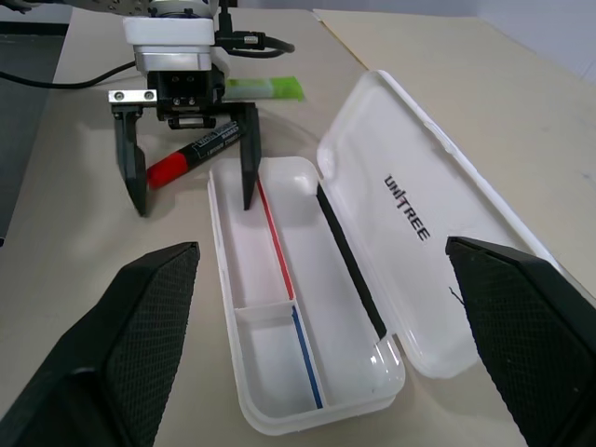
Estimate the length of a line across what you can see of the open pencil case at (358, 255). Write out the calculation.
True span ≈ 15.0 cm
Endpoints: (228, 333), (485, 180)
Apparent span = √((485 − 228)² + (333 − 180)²) = 299 px
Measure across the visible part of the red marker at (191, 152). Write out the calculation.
True span ≈ 1.9 cm
Endpoints: (187, 145), (199, 165)
Apparent span = √((199 − 187)² + (165 − 145)²) = 23 px
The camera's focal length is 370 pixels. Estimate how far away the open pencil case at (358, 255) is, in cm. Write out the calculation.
Distance = focal length × true span / apparent span = 370 × 15.0 / 299 = 18.6 cm
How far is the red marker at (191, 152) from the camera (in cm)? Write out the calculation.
Distance = focal length × true span / apparent span = 370 × 1.9 / 23 = 30.6 cm
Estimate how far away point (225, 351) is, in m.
0.209
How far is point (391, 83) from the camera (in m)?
0.227
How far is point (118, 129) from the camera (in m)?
0.260
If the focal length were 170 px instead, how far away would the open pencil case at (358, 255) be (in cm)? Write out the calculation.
Distance = focal length × true span / apparent span = 170 × 15.0 / 299 = 8.5 cm
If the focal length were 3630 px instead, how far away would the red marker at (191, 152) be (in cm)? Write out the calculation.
Distance = focal length × true span / apparent span = 3630 × 1.9 / 23 = 299.9 cm
